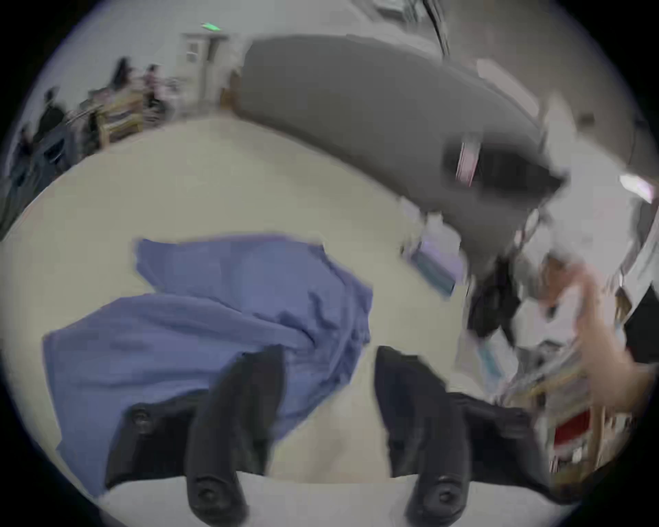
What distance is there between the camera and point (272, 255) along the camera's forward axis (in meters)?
0.322

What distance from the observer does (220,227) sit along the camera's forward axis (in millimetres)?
326

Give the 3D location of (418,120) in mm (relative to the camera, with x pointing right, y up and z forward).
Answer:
(278, 447, 458)

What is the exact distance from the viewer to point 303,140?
28.77 inches

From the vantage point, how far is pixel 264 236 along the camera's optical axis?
349 mm

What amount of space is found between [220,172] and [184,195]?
0.448ft

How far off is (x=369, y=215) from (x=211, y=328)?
47.8 centimetres

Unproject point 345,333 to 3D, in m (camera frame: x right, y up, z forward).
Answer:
(0.024, -0.104, 0.280)

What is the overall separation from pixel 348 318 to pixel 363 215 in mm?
327

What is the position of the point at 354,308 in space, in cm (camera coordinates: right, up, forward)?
(4.1, -7.3, 31.6)

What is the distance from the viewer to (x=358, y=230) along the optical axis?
474mm

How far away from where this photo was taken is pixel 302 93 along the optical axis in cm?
59.9

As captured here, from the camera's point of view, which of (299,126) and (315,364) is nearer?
(315,364)

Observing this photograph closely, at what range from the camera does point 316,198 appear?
0.498m

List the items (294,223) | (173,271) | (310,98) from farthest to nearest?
(310,98) → (294,223) → (173,271)

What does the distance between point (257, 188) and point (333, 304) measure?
0.339m

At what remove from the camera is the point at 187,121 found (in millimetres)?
654

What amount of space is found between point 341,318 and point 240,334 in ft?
0.491

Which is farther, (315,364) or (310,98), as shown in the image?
(310,98)

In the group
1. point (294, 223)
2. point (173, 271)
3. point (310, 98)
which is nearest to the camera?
point (173, 271)

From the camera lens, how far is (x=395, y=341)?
31.3 centimetres

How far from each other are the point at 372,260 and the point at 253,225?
261 mm
